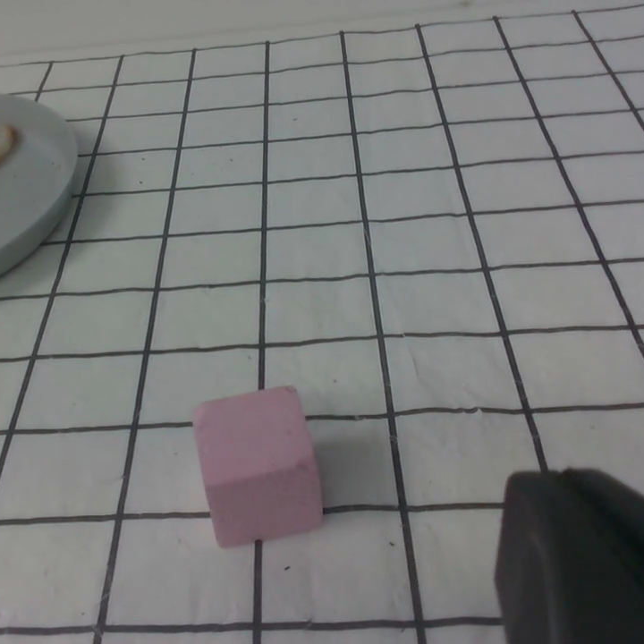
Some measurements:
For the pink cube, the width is 3.4 cm.
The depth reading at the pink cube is 24.3 cm.
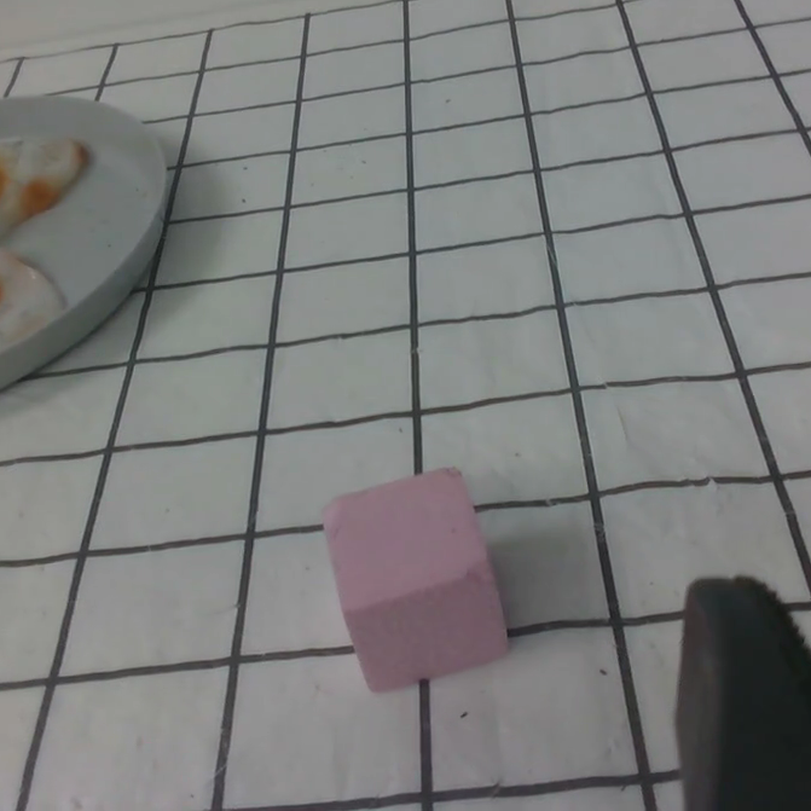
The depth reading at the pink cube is 24.3 cm.
